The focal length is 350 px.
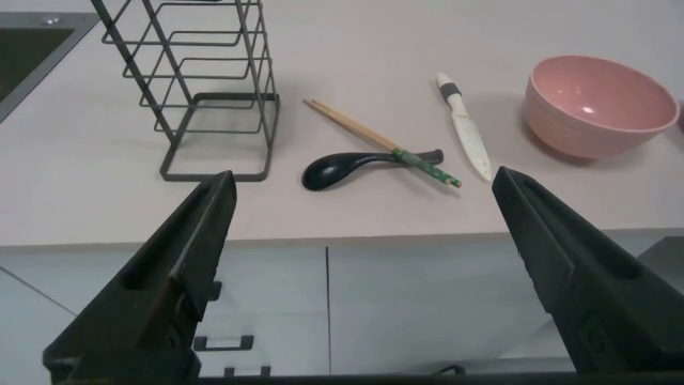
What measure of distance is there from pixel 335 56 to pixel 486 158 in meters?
0.301

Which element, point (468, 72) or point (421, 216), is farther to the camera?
point (468, 72)

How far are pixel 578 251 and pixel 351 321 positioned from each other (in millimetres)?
533

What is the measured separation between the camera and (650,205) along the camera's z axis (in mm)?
379

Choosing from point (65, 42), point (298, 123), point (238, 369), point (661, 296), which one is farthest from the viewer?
point (238, 369)

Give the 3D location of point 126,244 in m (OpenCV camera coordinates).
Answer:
(-0.198, 0.046, 0.327)

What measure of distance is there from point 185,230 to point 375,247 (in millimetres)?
298

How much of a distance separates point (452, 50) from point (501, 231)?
37.8 cm

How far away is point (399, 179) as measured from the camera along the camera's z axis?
0.386m

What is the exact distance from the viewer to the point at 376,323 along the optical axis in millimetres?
592

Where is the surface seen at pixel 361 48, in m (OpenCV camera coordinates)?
(0.039, -0.245, 0.585)

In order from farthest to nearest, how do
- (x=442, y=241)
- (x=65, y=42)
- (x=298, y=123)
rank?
(x=65, y=42)
(x=298, y=123)
(x=442, y=241)

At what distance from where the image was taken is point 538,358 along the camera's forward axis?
100.5 cm

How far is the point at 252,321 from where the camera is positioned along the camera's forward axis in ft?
1.826

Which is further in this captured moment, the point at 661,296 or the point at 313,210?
the point at 313,210

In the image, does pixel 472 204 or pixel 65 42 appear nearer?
pixel 472 204

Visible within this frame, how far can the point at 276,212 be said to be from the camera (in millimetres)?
350

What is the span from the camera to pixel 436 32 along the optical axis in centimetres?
64.3

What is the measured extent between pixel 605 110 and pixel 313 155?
14.61 inches

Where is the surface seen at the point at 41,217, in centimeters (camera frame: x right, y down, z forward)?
(-29.1, 2.2, 34.1)

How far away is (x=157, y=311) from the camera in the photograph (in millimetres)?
74

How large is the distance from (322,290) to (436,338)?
0.350 metres

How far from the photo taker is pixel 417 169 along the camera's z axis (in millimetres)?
396
